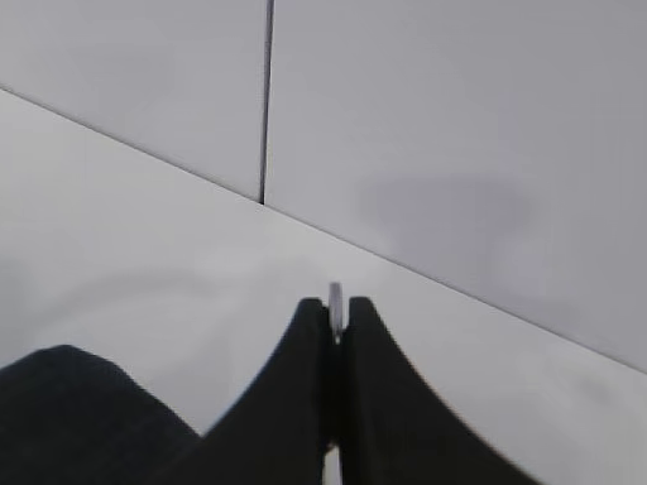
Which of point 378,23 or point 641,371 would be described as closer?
point 378,23

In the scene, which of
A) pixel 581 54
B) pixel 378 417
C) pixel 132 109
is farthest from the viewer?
pixel 132 109

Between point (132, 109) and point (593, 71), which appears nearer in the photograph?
point (593, 71)

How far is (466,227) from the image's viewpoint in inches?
13.55

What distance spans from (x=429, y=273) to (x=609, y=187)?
12.9 centimetres

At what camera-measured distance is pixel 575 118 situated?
269mm

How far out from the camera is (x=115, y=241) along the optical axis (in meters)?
0.39

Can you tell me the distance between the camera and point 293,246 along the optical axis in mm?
398

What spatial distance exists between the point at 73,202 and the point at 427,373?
0.25m

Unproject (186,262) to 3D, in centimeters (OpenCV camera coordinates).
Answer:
(-8.4, 1.2, 38.2)

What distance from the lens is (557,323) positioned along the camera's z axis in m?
0.36

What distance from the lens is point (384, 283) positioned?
38.5 centimetres

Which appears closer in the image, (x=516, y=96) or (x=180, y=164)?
(x=516, y=96)

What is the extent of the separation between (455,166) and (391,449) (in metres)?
0.26

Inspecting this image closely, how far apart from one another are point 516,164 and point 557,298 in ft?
0.31

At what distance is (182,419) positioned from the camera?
312mm

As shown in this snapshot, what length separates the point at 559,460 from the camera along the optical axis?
1.056ft

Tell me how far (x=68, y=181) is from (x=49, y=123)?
0.208 ft

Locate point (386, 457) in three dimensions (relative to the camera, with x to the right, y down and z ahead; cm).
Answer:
(0.7, 2.4, 7.0)

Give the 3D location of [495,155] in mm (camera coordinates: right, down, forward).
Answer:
(85, -43, 302)

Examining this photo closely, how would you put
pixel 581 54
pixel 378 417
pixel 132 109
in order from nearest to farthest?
1. pixel 378 417
2. pixel 581 54
3. pixel 132 109

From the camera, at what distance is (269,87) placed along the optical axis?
1.120 feet

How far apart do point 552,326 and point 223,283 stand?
0.20 meters
